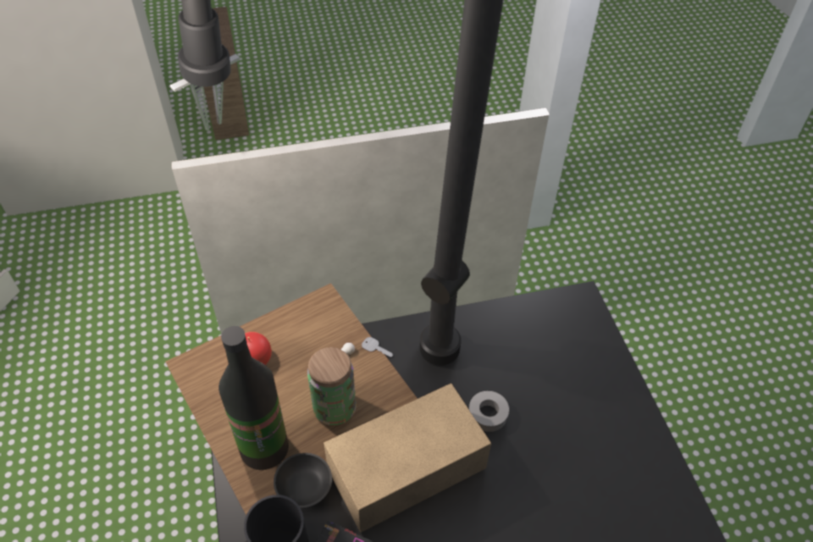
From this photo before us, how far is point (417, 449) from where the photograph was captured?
3.620 ft

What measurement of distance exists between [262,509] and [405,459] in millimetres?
209

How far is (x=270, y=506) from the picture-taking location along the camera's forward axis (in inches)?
41.44

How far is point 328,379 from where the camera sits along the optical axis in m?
1.123

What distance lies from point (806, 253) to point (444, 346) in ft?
5.798

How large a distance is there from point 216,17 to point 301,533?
0.730 metres

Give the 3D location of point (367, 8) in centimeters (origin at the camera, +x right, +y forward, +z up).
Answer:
(-17.2, 342.8, 117.7)

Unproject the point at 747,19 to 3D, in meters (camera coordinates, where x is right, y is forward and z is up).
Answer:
(1.515, 3.405, 1.116)

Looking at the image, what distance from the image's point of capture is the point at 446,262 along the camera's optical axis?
110.8cm

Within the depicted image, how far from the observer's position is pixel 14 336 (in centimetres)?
226.0

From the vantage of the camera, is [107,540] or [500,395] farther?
[107,540]

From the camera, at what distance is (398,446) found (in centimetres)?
110.5

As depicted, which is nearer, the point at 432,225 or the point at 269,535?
the point at 269,535

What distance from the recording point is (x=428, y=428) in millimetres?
1125

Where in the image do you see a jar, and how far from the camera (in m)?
(332, 385), 1.126 m

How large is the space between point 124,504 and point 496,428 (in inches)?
45.99

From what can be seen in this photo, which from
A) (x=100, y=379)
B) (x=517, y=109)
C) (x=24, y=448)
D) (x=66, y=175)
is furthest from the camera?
(x=517, y=109)

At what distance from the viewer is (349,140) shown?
1466 mm
